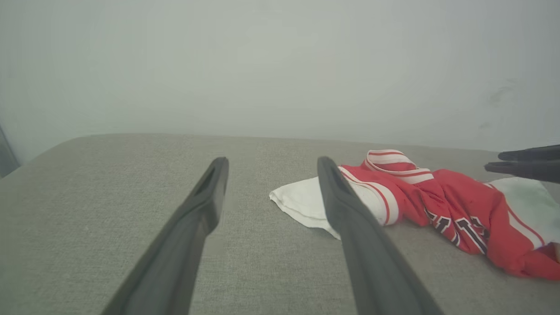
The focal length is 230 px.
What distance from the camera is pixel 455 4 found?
1.706 feet

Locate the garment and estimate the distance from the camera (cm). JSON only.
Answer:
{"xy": [448, 206], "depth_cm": 26.7}

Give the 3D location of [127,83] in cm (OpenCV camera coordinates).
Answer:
(-38.0, -18.6, 55.0)

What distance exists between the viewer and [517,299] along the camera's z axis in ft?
0.702

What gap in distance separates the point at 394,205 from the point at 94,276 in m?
0.306

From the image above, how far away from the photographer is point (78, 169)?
1.078 ft

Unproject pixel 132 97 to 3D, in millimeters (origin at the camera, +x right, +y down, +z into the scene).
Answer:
(-378, -154, 569)

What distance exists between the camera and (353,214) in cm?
7.4

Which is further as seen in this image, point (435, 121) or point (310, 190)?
point (435, 121)

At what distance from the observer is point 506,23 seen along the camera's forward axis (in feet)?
1.808

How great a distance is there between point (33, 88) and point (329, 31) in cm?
75.5

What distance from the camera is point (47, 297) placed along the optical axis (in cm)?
18.0

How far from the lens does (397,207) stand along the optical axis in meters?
0.258

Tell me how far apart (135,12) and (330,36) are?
0.447 m

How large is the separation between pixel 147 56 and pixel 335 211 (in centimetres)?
61.2

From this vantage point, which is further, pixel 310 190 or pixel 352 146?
pixel 352 146

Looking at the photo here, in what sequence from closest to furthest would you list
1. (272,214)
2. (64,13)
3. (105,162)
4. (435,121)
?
1. (272,214)
2. (105,162)
3. (64,13)
4. (435,121)

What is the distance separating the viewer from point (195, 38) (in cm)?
51.3
